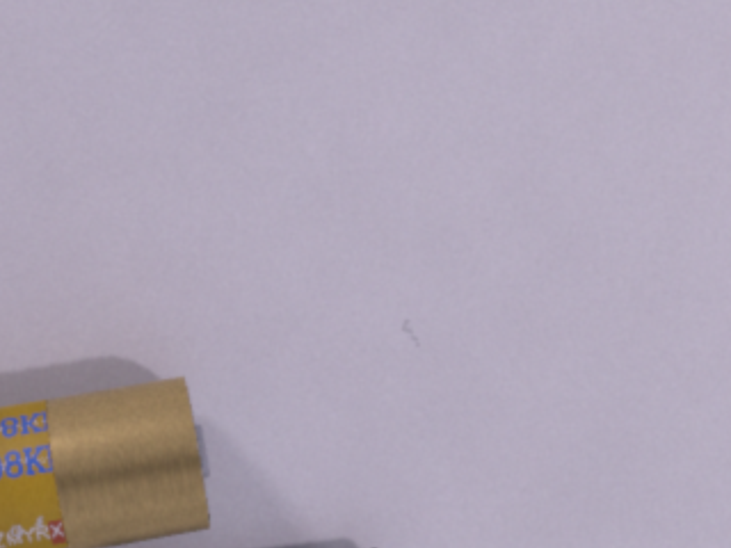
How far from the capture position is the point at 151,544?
0.293 m

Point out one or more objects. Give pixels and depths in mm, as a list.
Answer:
- battery (44, 478): 262 mm

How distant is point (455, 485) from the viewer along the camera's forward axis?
0.300 m

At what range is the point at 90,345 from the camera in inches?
11.25

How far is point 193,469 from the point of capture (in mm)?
265

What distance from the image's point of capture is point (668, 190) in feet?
0.979

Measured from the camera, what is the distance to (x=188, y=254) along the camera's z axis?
0.939 ft
